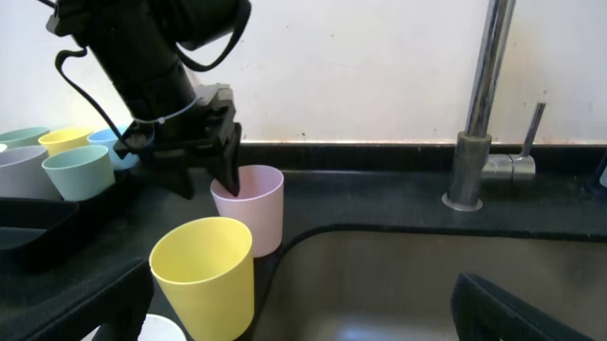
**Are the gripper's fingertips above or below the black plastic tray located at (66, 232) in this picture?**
In the picture, the gripper's fingertips are below the black plastic tray located at (66, 232).

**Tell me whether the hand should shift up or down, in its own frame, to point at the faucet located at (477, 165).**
To aim directly at the faucet located at (477, 165), the end effector must shift, in its own frame, down.

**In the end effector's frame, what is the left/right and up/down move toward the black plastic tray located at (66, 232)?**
To center the black plastic tray located at (66, 232) on the tool axis, the gripper moves 28 cm to the left and 15 cm down.

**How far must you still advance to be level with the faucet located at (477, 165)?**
About 26 cm along the axis.

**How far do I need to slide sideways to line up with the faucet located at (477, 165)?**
Roughly 20 cm to the right for the faucet located at (477, 165).

